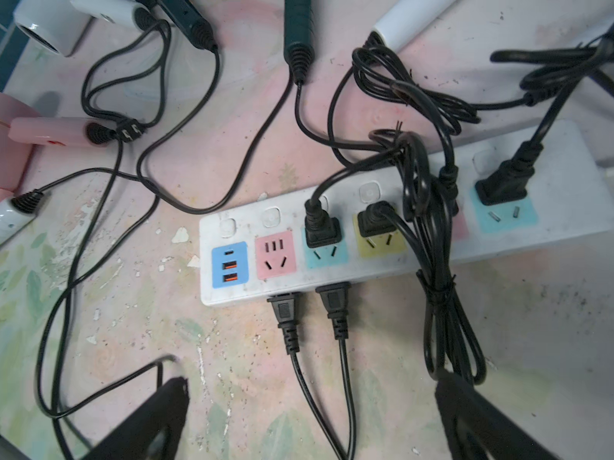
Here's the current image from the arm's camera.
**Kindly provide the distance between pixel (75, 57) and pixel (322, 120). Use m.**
They're about 0.460 m apart.

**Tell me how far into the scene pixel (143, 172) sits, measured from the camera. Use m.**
0.322 m, roughly.

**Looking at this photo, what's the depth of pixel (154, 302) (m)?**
Around 0.267 m.

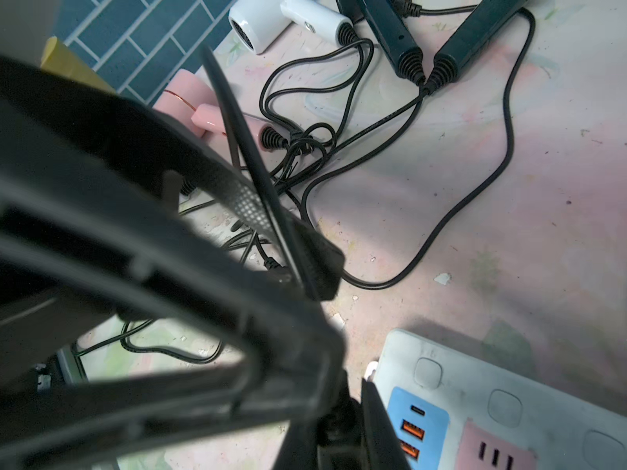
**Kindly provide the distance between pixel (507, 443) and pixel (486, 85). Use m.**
They're about 0.281 m apart.

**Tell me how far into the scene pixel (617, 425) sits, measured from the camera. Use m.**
0.115 m, roughly.

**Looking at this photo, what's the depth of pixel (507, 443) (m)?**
Around 0.129 m.

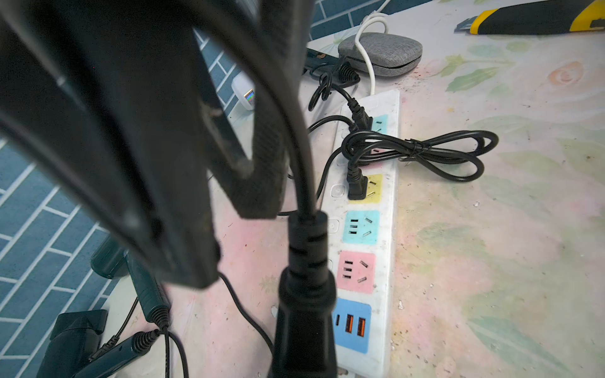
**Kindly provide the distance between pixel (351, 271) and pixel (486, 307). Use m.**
They're about 0.103 m apart.

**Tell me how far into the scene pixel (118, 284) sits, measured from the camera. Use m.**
0.434 m, roughly.

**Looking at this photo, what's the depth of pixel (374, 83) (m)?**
Around 0.306 m.

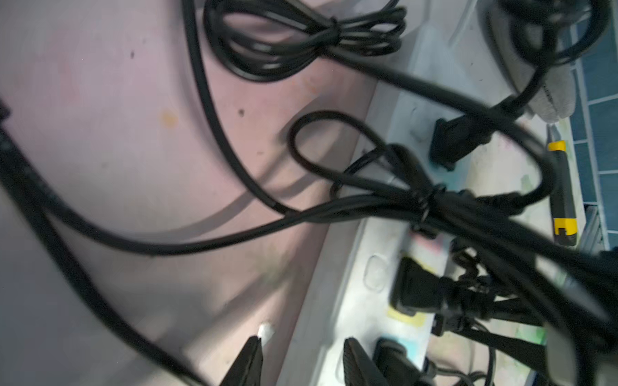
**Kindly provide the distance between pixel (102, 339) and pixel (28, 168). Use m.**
They're about 0.061 m apart.

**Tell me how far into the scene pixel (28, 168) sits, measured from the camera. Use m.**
0.074 m, roughly.

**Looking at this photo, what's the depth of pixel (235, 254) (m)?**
Around 0.107 m.

